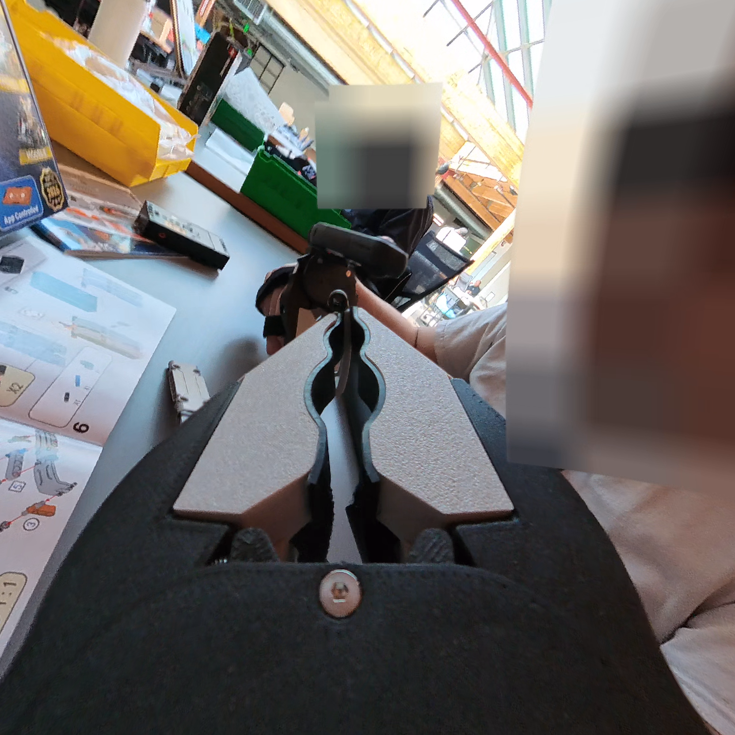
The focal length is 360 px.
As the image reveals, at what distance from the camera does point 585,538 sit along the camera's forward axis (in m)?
0.064

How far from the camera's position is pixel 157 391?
0.847 ft

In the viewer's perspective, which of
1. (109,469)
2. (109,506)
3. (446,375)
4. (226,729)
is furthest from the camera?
(109,469)

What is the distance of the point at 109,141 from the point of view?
435 millimetres

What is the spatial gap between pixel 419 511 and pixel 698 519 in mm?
340

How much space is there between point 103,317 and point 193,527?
28.2cm

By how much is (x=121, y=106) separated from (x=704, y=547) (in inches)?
28.99

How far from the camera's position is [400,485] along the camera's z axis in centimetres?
7.1

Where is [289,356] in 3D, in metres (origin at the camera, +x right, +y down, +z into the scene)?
(-0.024, -0.004, 0.105)

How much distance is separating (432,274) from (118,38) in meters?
1.171

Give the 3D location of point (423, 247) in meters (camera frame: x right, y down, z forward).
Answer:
(0.252, -0.565, 1.634)

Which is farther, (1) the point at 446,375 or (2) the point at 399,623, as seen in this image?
(1) the point at 446,375

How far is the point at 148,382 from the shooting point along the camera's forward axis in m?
0.258

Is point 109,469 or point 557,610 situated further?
point 109,469

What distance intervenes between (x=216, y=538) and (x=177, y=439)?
0.088 ft

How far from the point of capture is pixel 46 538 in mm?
147

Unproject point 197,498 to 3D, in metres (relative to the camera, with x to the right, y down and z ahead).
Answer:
(-0.032, 0.024, 0.067)

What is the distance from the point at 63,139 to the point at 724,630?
806 mm

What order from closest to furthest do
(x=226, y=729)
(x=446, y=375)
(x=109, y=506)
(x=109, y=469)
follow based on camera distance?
1. (x=226, y=729)
2. (x=109, y=506)
3. (x=446, y=375)
4. (x=109, y=469)

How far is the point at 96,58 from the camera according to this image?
0.487m

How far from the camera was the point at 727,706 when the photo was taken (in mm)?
239

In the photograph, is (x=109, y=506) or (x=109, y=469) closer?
(x=109, y=506)

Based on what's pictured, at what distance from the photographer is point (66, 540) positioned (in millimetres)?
164
